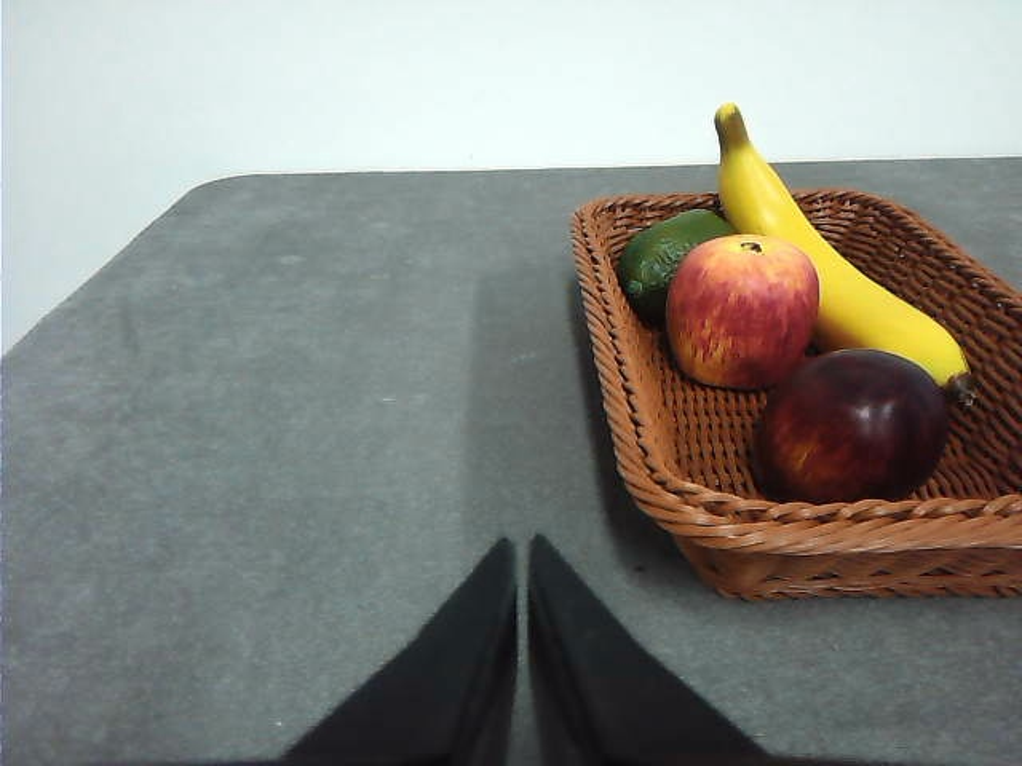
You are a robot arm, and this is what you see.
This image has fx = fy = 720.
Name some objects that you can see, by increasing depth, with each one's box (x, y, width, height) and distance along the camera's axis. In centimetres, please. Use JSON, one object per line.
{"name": "brown wicker basket", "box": [572, 190, 450, 408], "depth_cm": 31.8}
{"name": "red apple", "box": [666, 235, 153, 154], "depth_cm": 31.9}
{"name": "yellow banana", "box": [714, 104, 260, 300], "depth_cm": 34.6}
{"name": "green avocado", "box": [616, 209, 120, 115], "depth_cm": 38.5}

